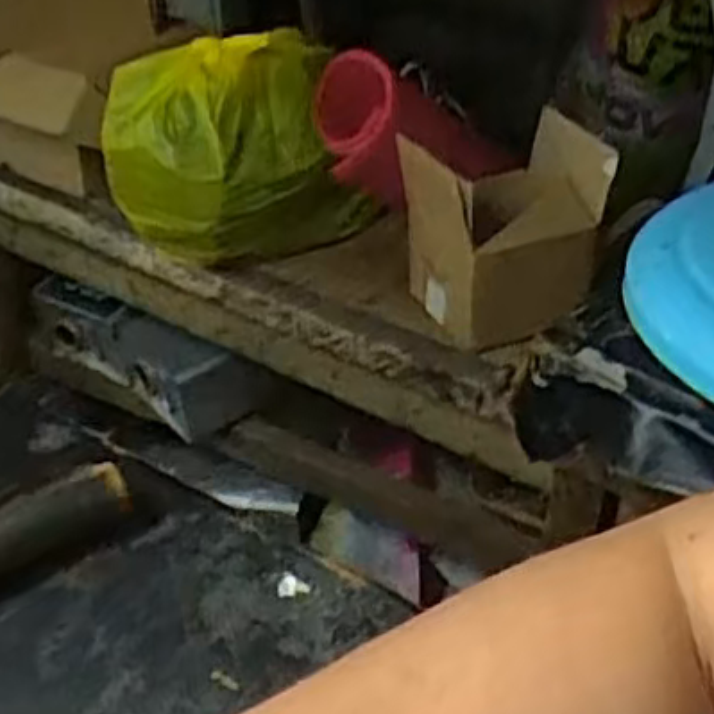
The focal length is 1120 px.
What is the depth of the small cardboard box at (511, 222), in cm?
104.9
